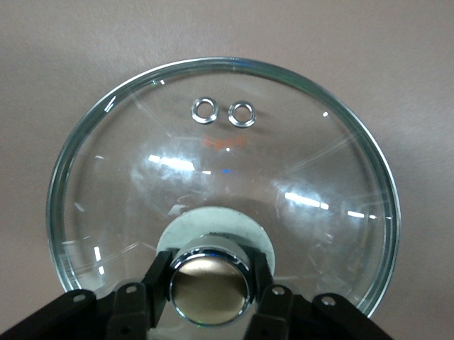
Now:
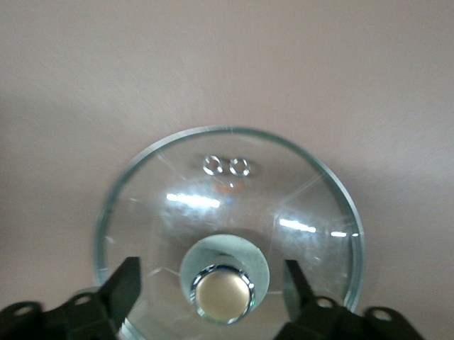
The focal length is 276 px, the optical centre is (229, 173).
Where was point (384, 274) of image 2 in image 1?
[424, 266]
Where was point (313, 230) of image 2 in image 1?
[337, 207]
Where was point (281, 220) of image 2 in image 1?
[296, 191]
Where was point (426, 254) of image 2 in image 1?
out of view
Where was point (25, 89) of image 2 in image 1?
out of view
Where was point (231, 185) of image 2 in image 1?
[229, 139]
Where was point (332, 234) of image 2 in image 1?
[360, 212]
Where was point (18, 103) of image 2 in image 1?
out of view
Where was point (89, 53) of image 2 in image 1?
out of view
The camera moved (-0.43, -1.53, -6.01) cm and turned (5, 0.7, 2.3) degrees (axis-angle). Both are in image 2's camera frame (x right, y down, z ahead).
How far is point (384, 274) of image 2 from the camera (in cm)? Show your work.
Match in image 1: (424, 266)
Lens distortion: small
Without the rotation = (424, 266) rotated by (-5, -0.7, -2.3) degrees = (429, 285)
Shift in x = 429 - 384 = 45 px
Pixels from centre = 429 - 229 = 200 px
Depth = (focal length * move right - pixels from centre * move ahead) / shift = (276 * (-0.43) - 200 * (-6.01)) / 45 = (-118.68 - (-1202)) / 45 = 1083.32 / 45 = 24.1 cm
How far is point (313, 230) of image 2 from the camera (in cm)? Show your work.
Match in image 1: (337, 207)
Lens distortion: small
Without the rotation = (337, 207) rotated by (-5, -0.7, -2.3) degrees = (336, 227)
Shift in x = 336 - 313 = 23 px
Pixels from centre = 336 - 229 = 107 px
Depth = (focal length * move right - pixels from centre * move ahead) / shift = (276 * (-0.43) - 107 * (-6.01)) / 23 = (-118.68 - (-643.07)) / 23 = 524.39 / 23 = 22.8 cm
